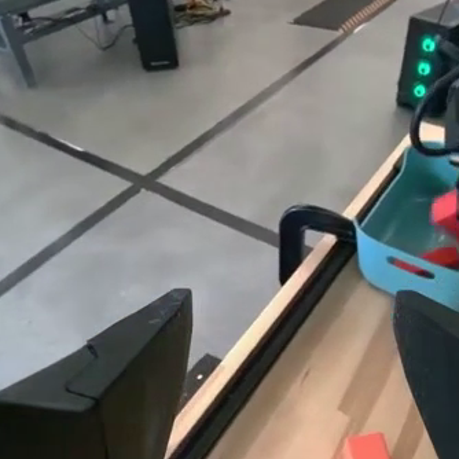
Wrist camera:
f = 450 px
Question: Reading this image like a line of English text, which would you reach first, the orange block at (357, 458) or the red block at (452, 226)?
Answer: The orange block.

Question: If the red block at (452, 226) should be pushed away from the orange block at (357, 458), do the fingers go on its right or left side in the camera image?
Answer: Left.

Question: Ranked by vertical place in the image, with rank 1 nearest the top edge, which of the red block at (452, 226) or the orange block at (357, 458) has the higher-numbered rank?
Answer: The orange block.

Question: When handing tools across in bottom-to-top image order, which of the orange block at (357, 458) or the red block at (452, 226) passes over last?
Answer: The red block.

